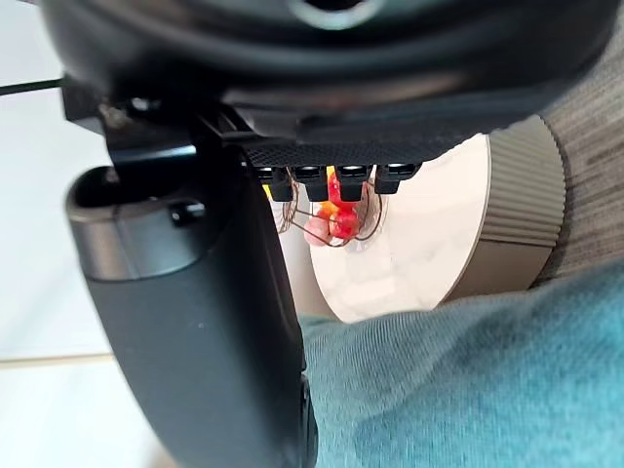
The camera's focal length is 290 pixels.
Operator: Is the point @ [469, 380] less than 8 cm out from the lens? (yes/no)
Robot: no
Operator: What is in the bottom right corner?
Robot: Teal-blue fabric
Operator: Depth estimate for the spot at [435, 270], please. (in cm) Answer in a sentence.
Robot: Measured from the camera, the spot at [435, 270] is 50.3 cm away.
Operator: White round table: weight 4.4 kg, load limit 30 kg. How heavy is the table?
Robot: 4.4 kg
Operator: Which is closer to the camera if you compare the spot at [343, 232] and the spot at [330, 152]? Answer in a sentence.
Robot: Out of the spot at [343, 232] and the spot at [330, 152], closest to the camera is the spot at [330, 152].
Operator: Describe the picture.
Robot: A black gripper is seen close up above a round white surface with a wire holder of red and yellow items, with teal-blue fabric in the foreground.
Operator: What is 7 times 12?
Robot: 84
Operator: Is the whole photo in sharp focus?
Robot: No, the nearby black gripper parts at the top are blurry.
